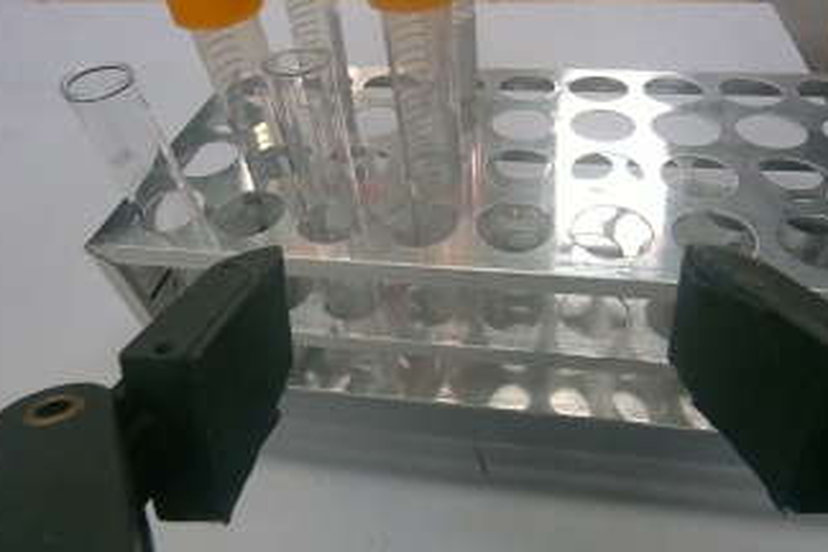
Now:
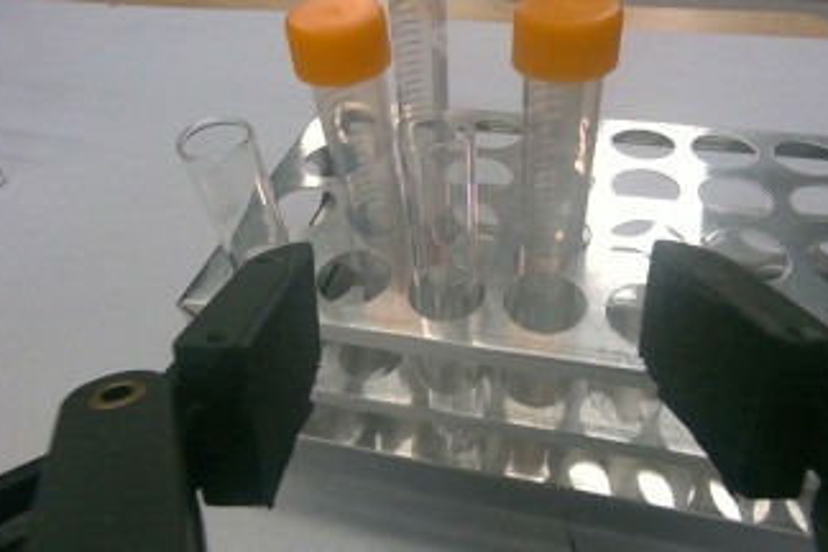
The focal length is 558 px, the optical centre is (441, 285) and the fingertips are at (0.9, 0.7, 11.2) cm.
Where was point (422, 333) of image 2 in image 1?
[318, 255]
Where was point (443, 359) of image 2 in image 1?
[347, 279]
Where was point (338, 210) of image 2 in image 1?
[238, 157]
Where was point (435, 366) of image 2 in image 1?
[335, 289]
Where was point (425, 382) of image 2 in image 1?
[334, 306]
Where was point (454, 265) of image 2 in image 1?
[342, 195]
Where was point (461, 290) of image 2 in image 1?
[349, 214]
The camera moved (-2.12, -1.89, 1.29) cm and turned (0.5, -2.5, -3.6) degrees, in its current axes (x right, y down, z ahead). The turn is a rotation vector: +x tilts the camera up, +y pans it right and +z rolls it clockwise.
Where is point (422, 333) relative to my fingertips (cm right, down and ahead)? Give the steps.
In image 1: (318, 255)
Lens distortion: small
Corrected for the turn = (318, 255) rotated by (-0.5, 2.5, 3.6) degrees = (345, 253)
Shift in y = 253 - 333 = -80 px
Pixels from centre = 253 - 285 = -32 px
Depth = (focal length * move down - pixels from centre * move ahead) / shift = (558 * (-1.89) - (-32) * 1.29) / (-80) = (-1054.62 - (-41.28)) / (-80) = -1013.34 / (-80) = 12.7 cm
Right of the camera = (x - centre x) * depth / focal length = (422 - 441) * 12.7 / 558 = -0.4 cm
Down from the camera = (y - centre y) * depth / focal length = (333 - 285) * 12.7 / 558 = 1.1 cm
Offset = (right, down, depth) - fingertips = (-0.4, 1.1, 12.7) - (0.9, 0.7, 11.2) = (-1.3, 0.4, 1.5) cm
Is that point where the fingertips would close? maybe
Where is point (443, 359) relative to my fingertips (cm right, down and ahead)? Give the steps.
In image 1: (347, 279)
Lens distortion: small
Corrected for the turn = (347, 279) rotated by (-0.5, 2.5, 3.6) degrees = (372, 279)
Shift in y = 279 - 359 = -80 px
Pixels from centre = 279 - 285 = -6 px
Depth = (focal length * move down - pixels from centre * move ahead) / shift = (558 * (-1.89) - (-6) * 1.29) / (-80) = (-1054.62 - (-7.74)) / (-80) = -1046.88 / (-80) = 13.1 cm
Right of the camera = (x - centre x) * depth / focal length = (443 - 441) * 13.1 / 558 = 0.0 cm
Down from the camera = (y - centre y) * depth / focal length = (359 - 285) * 13.1 / 558 = 1.7 cm
Offset = (right, down, depth) - fingertips = (0.0, 1.7, 13.1) - (0.9, 0.7, 11.2) = (-0.9, 1.0, 1.9) cm
Is that point where the fingertips would close? maybe
